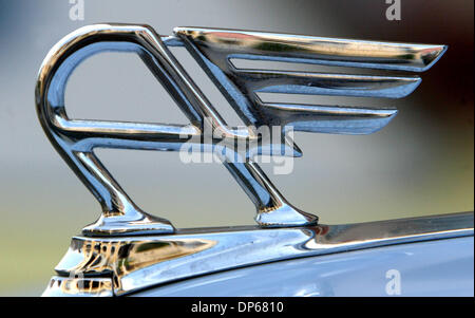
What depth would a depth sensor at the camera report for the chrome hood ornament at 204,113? 12.6 inches.
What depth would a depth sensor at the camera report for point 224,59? 12.7 inches.
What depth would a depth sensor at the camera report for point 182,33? 12.5 inches.
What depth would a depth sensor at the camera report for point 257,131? 13.0 inches.
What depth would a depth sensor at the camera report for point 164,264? 12.3 inches.
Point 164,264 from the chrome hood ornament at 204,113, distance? 2.4 inches.
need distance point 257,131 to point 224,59 1.2 inches.
